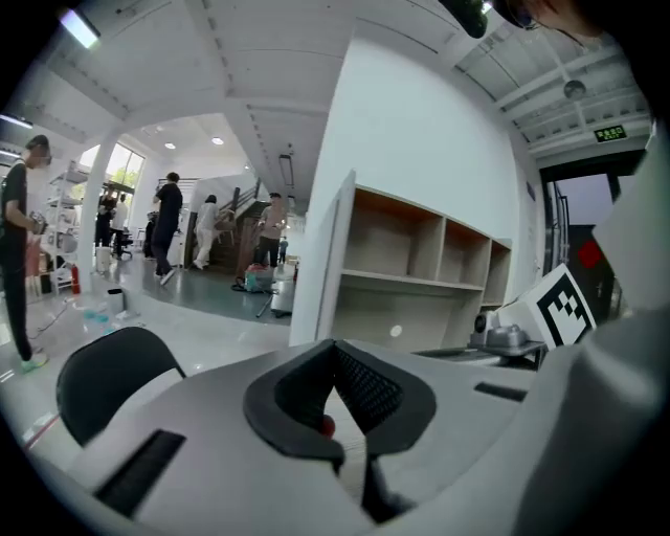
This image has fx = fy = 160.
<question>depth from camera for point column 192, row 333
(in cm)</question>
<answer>Around 136.6 centimeters.</answer>
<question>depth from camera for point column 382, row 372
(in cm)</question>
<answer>Around 6.4 centimeters.</answer>
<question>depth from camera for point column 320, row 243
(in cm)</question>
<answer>Around 48.3 centimeters.</answer>
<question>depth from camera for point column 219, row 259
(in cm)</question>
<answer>Around 346.7 centimeters.</answer>
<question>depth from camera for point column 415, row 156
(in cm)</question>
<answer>Around 51.9 centimeters.</answer>
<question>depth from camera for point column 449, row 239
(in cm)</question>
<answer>Around 59.1 centimeters.</answer>
